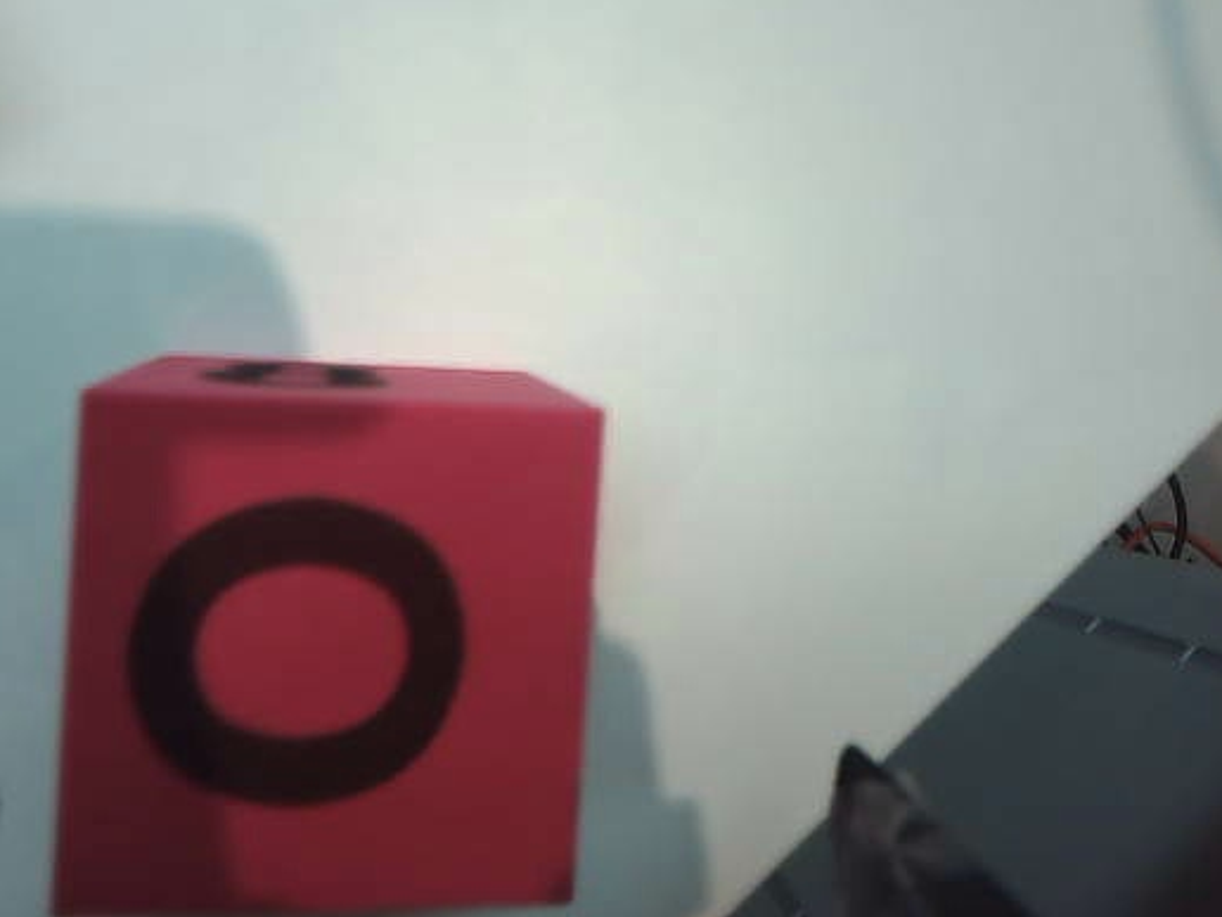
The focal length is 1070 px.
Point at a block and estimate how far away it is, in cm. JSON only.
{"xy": [330, 586], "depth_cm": 10.3}
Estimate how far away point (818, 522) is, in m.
0.16
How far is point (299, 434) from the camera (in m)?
0.10
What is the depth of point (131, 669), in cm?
10.1
